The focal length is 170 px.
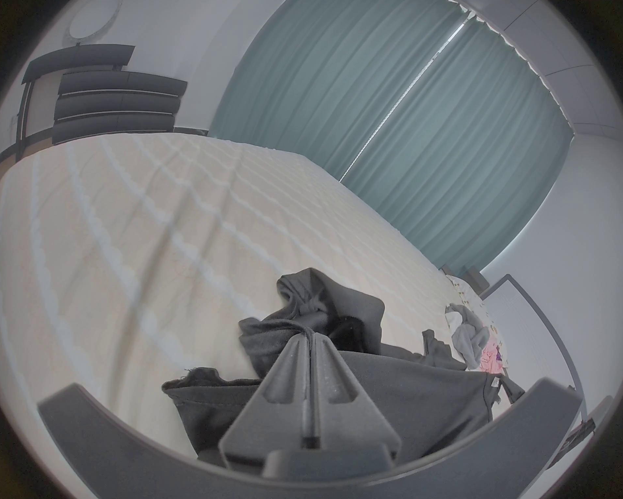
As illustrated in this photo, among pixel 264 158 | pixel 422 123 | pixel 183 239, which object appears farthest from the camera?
pixel 422 123

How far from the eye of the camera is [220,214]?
22.7 centimetres

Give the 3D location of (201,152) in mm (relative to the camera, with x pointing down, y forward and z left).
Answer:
(-237, 334, 268)

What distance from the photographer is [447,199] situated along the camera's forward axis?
1184 mm

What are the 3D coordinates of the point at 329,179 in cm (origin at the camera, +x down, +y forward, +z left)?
(-41.6, 97.0, -10.9)

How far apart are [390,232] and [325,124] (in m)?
1.077

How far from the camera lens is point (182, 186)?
21.7 centimetres

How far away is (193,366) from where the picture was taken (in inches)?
3.74

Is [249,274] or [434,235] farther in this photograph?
[434,235]

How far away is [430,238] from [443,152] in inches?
29.84

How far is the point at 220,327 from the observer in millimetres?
130

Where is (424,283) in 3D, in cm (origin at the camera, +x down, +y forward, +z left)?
(13.5, 59.7, -45.2)

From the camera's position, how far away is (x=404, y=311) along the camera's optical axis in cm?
33.3

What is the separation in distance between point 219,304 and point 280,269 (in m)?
0.094

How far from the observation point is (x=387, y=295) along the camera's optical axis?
0.340 metres

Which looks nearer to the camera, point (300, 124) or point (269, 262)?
point (269, 262)

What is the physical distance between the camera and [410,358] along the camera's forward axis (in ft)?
0.732

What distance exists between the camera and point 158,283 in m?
0.118

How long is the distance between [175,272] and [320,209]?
0.394 meters

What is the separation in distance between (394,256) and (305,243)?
0.435 m

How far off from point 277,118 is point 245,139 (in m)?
0.415

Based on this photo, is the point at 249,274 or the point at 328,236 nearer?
the point at 249,274

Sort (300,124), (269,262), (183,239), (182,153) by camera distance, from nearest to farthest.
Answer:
(183,239) < (269,262) < (182,153) < (300,124)
